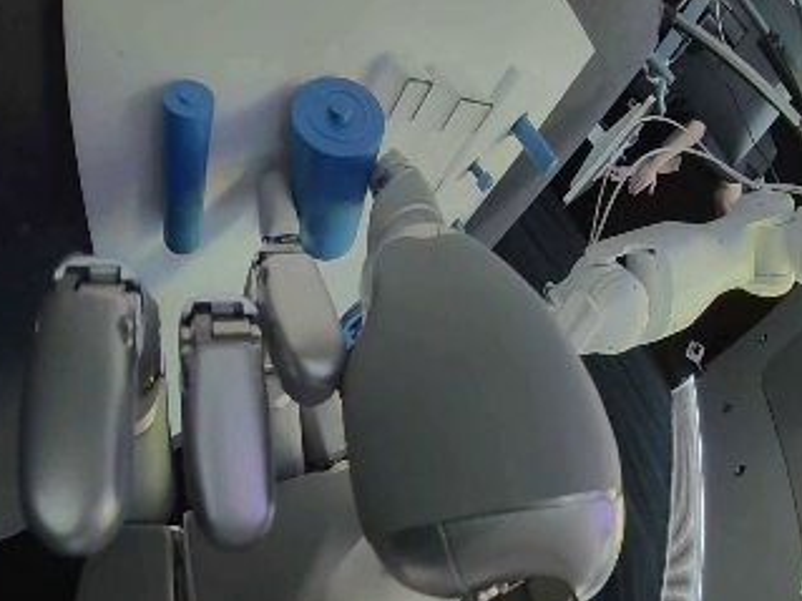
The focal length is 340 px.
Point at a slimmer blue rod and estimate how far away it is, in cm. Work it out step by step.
Position in the image: (184, 164)
Endpoints: (187, 81), (187, 252)
Span in the image = 252 - 81 = 171 px
Real span: about 4.7 cm
Depth = focal length * real span / span in the image = 340 * 4.7 / 171 = 9.3 cm
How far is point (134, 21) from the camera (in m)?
0.064
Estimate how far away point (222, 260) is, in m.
0.154
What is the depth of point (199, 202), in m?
0.100
